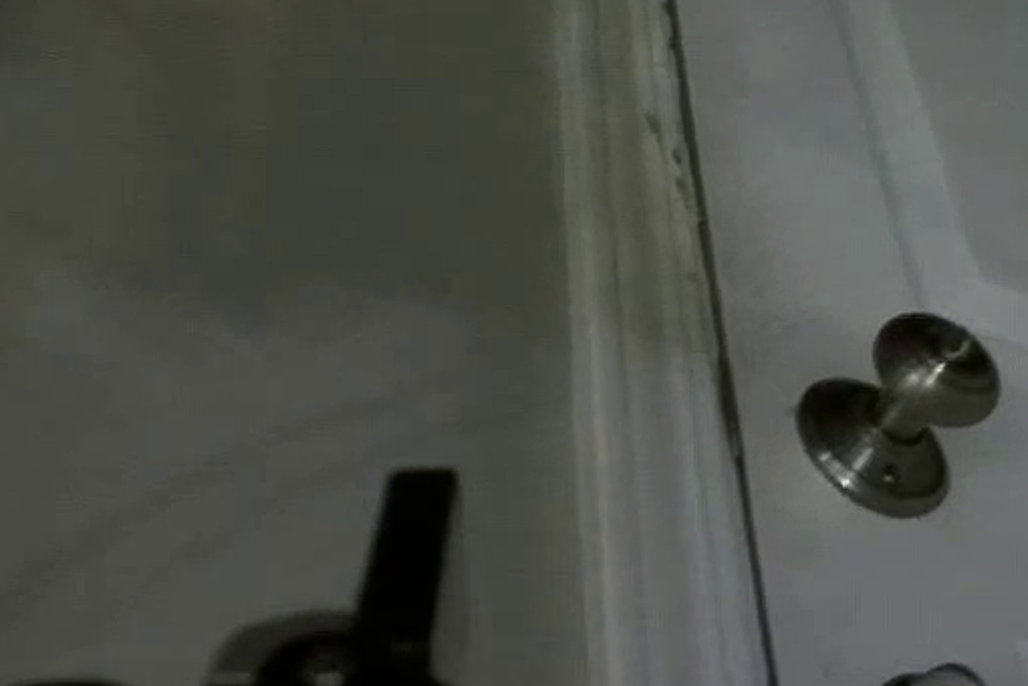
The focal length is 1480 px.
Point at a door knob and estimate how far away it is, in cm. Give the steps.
Position in the image: (871, 422)
Endpoints: (847, 494), (944, 319)
Size in pixels = √((944 − 847)² + (494 − 319)²) = 200 px
Real size ≈ 7.9 cm
Depth = focal length × real size ÷ size in pixels = 1480 × 7.9 ÷ 200 = 58.5 cm
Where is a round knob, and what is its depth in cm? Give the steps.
Position in the image: (934, 362)
Endpoints: (876, 378), (997, 370)
Size in pixels = √((997 − 876)² + (378 − 370)²) = 121 px
Real size ≈ 4.7 cm
Depth = focal length × real size ÷ size in pixels = 1480 × 4.7 ÷ 121 = 57.5 cm
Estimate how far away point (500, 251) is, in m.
0.590
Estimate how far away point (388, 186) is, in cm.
58.6
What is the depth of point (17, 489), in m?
0.425
